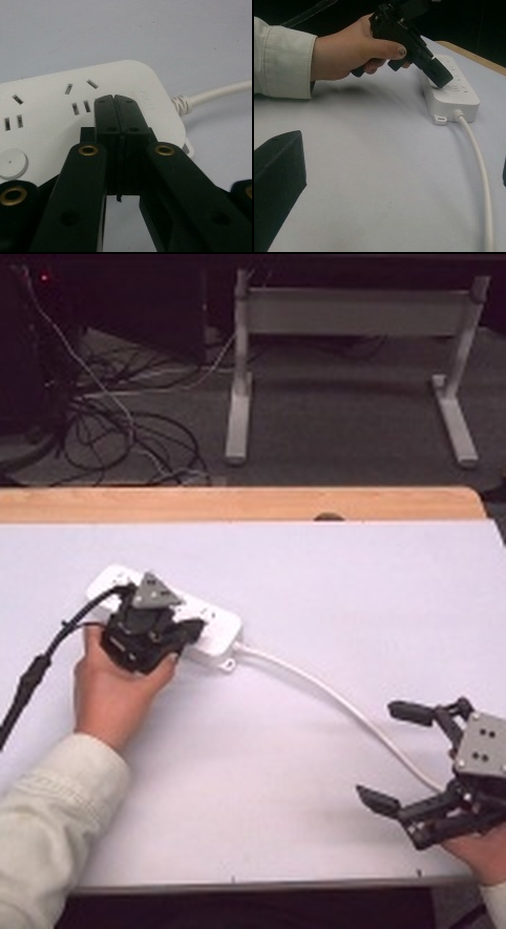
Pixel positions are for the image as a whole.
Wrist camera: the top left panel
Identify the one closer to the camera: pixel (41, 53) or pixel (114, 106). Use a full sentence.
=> In the comparison between pixel (41, 53) and pixel (114, 106), the closer to the camera is pixel (114, 106).
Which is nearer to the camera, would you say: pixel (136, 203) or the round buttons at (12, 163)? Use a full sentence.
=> Measured from the camera, the closer of pixel (136, 203) and the round buttons at (12, 163) is the round buttons at (12, 163).
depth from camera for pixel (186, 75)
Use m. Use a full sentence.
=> The distance between the camera and pixel (186, 75) comes out to 0.190 m.
